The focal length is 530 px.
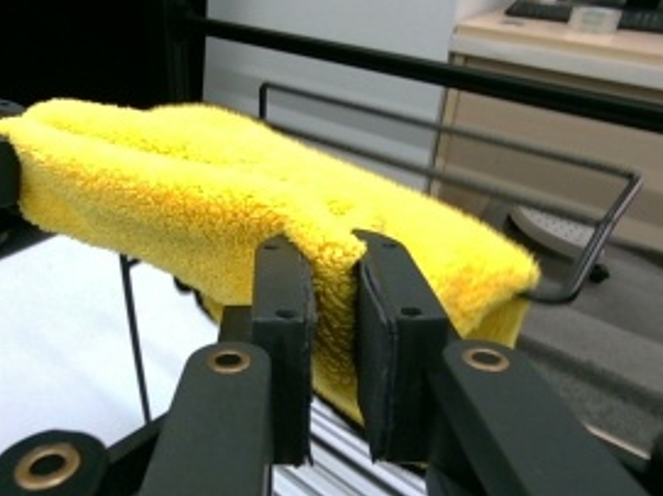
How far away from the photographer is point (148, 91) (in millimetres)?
1658

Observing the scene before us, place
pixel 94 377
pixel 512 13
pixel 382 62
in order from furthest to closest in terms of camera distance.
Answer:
pixel 512 13, pixel 382 62, pixel 94 377

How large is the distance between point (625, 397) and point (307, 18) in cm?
128.8

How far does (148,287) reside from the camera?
0.55 m

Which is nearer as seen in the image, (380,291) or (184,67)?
(380,291)

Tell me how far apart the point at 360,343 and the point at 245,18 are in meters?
1.72

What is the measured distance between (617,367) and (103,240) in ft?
5.05

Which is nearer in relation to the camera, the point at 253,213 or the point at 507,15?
the point at 253,213

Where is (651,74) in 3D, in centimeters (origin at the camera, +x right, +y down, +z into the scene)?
(63.9, -35.0, 112.3)

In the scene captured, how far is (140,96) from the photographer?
1643 mm

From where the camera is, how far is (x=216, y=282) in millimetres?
137

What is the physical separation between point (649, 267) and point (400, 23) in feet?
3.84

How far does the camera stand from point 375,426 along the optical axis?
0.275 feet

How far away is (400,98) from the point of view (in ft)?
4.78

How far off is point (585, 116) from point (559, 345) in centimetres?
75.1

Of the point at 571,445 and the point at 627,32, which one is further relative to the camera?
the point at 627,32

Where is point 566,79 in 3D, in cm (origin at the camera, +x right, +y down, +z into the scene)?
(51.6, -37.5, 122.3)

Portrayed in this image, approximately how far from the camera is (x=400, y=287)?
3.35 inches

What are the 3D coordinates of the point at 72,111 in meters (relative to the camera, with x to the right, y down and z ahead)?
(-0.086, -0.046, 0.168)

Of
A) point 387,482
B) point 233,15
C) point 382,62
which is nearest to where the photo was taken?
point 387,482

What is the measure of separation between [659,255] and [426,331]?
2.13m

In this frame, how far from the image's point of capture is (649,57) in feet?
3.74

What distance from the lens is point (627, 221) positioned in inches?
52.10
